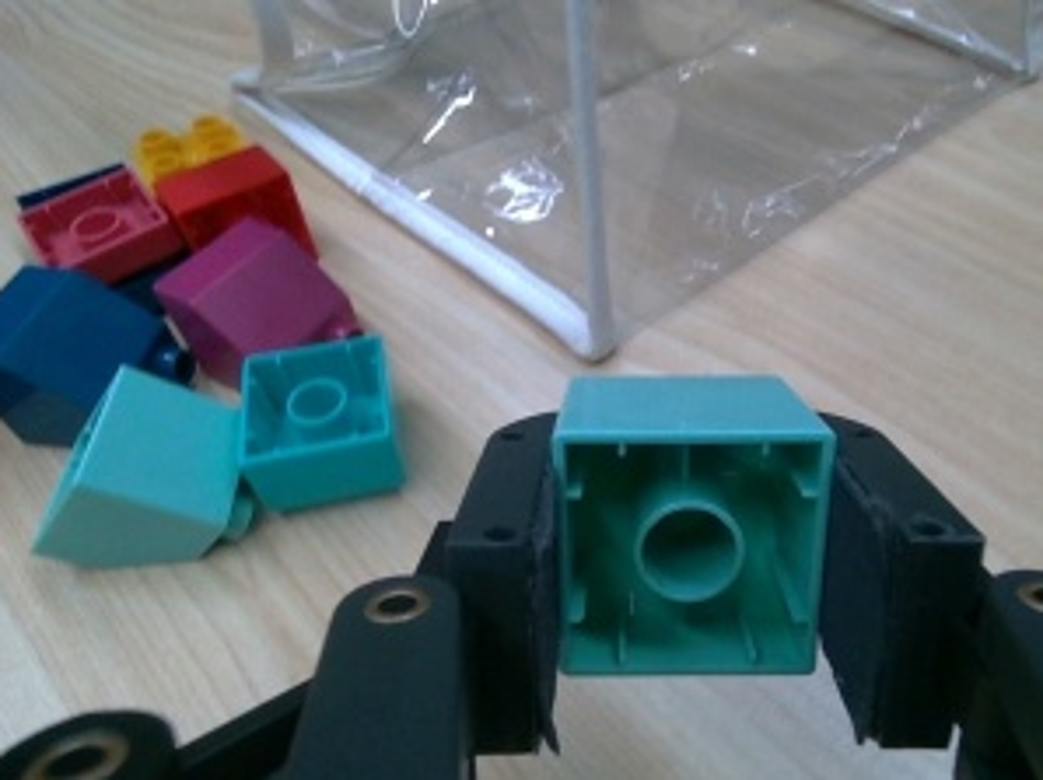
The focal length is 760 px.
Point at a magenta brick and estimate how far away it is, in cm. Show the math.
Pixel: (250, 299)
Edges: (190, 343), (316, 267)
Size in pixels = √((316 - 190)² + (343 - 267)²) = 147 px
Physical size ≈ 3.5 cm
Depth = focal length × physical size / size in pixels = 760 × 3.5 / 147 = 18.1 cm
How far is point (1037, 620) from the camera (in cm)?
6.3
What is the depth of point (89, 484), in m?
0.144
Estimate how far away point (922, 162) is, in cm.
27.0
